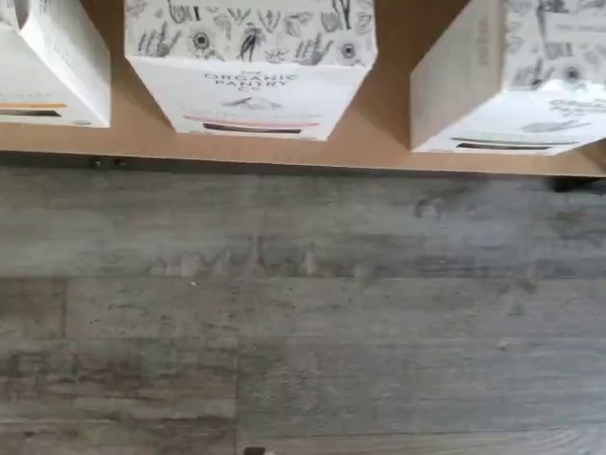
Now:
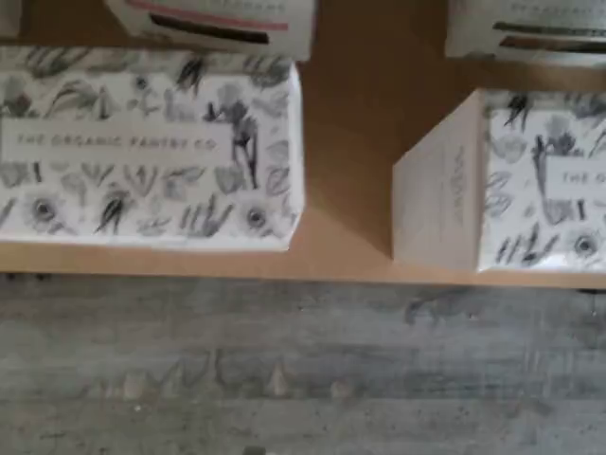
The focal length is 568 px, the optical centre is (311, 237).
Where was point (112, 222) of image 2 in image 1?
[248, 51]
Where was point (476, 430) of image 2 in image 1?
[472, 304]
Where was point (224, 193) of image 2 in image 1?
[327, 32]
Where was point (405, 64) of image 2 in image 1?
out of view
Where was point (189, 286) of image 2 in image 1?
[235, 183]
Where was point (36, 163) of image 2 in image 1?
[196, 7]
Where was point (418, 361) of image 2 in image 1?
[425, 247]
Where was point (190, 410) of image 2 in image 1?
[237, 286]
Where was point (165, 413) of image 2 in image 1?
[216, 288]
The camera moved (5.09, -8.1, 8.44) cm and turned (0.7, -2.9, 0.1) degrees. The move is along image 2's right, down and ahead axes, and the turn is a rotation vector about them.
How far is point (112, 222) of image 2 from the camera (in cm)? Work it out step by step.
Same point in image 1: (248, 51)
Lens distortion: small
Without the rotation = (248, 51) rotated by (-0.7, 2.9, -0.1) degrees = (277, 60)
Disparity in x = 277 − 112 = 165 px
Pixels from centre = 277 − 311 = -34 px
Depth = (focal length × move right − pixels from centre × move ahead) / disparity = (568 × 5.09 − (-34) × 8.44) / 165 = (2891.12 − (-286.96)) / 165 = 3178.08 / 165 = 19.3 cm
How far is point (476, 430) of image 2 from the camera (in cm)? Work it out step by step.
Same point in image 1: (472, 304)
Lens distortion: small
Without the rotation = (472, 304) rotated by (-0.7, 2.9, -0.1) degrees = (504, 312)
Disparity in y = 312 − 430 = -118 px
Pixels from centre = 312 − 237 = 75 px
Depth = (focal length × move down − pixels from centre × move ahead) / disparity = (568 × (-8.1) − 75 × 8.44) / (-118) = (-4600.8 − 633) / (-118) = -5233.8 / (-118) = 44.4 cm
